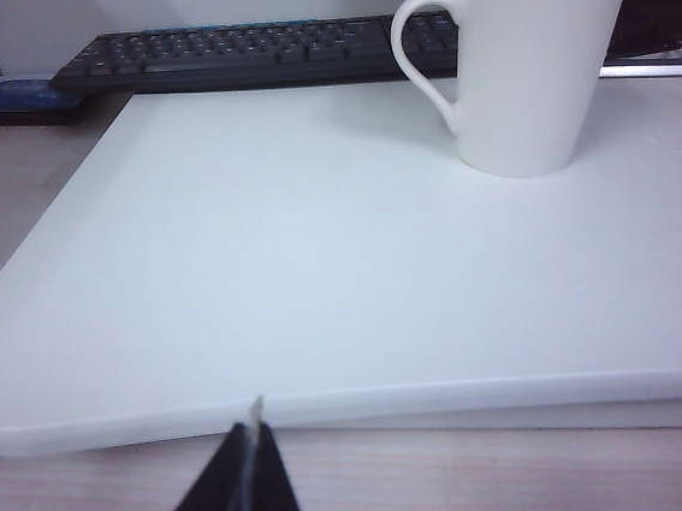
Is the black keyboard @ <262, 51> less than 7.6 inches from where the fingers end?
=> No
